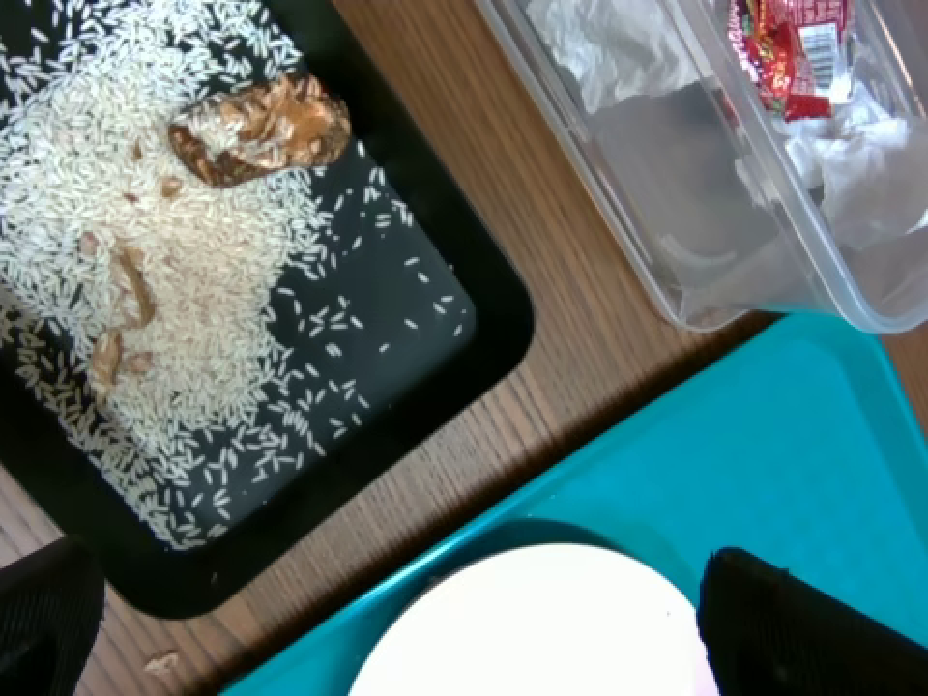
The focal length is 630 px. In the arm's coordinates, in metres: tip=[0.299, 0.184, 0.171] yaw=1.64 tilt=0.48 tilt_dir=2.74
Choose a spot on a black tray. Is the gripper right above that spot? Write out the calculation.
Black tray: pixel (176, 582)
Going straight down, the gripper lands at: (307, 417)
Offset right in the image ≈ -0.051 m
Offset up in the image ≈ -0.062 m
Image right, in the arm's axes = (cos(yaw), sin(yaw)) = (cos(1.64), sin(1.64)) = (-0.069, 0.998)
Image up, in the arm's axes = (-sin(yaw), cos(yaw)) = (-0.998, -0.069)
Move = offset right · image right + offset up · image up = -0.051 · (-0.069, 0.998) + (-0.062) · (-0.998, -0.069) = (0.065, -0.047) m
Goal = tip + move = (0.299, 0.184) + (0.065, -0.047) = (0.364, 0.137) m
Distance to move = √(0.065² + (-0.047)²) = 0.080 m
Lined up (within 0.02 m)? 0.080 ≥ 0.02, so no
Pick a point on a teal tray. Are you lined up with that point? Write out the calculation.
Teal tray: pixel (774, 463)
Going straight down, the gripper lands at: (307, 417)
Offset right in the image ≈ 0.235 m
Offset up in the image ≈ -0.029 m
Image right, in the arm's axes = (cos(yaw), sin(yaw)) = (cos(1.64), sin(1.64)) = (-0.069, 0.998)
Image up, in the arm's axes = (-sin(yaw), cos(yaw)) = (-0.998, -0.069)
Move = offset right · image right + offset up · image up = 0.235 · (-0.069, 0.998) + (-0.029) · (-0.998, -0.069) = (0.013, 0.237) m
Goal = tip + move = (0.299, 0.184) + (0.013, 0.237) = (0.312, 0.421) m
Distance to move = √(0.013² + 0.237²) = 0.237 m
Lined up (within 0.02 m)? 0.237 ≥ 0.02, so no
